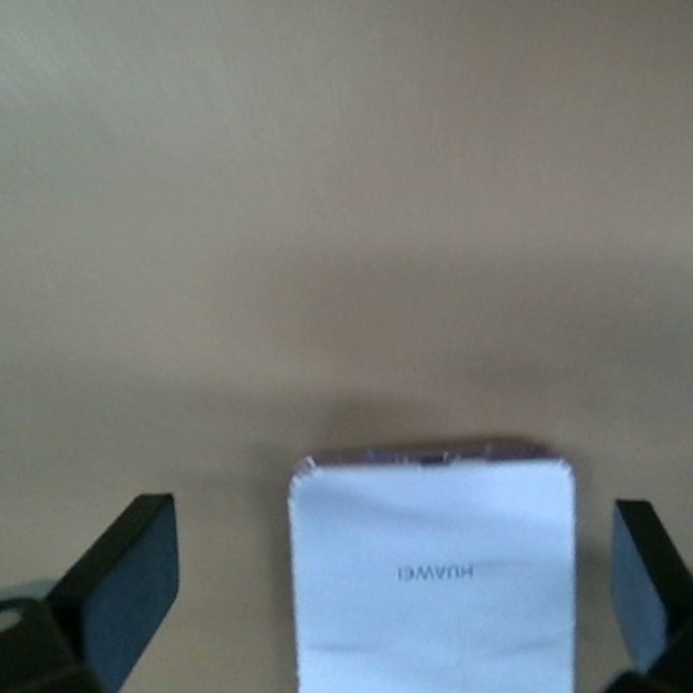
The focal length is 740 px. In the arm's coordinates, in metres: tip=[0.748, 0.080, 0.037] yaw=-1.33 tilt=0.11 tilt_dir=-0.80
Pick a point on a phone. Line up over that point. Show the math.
Phone: at (429, 571)
Where the gripper would land: (397, 474)
Offset right in the picture ≈ 0.008 m
Offset up in the picture ≈ -0.027 m
Picture right, in the arm's axes = (cos(yaw), sin(yaw)) = (cos(-1.33), sin(-1.33)) = (0.238, -0.971)
Picture up, in the arm's axes = (-sin(yaw), cos(yaw)) = (0.971, 0.238)
Move = offset right × picture right + offset up × picture up = 0.008 × (0.238, -0.971) + (-0.027) × (0.971, 0.238) = (-0.024, -0.014) m
Target = tip + move = (0.748, 0.080) + (-0.024, -0.014) = (0.724, 0.066) m
Distance to move = √((-0.024)² + (-0.014)²) = 0.028 m
Lined up before the move (within 0.02 m)? 0.028 ≥ 0.02, so no
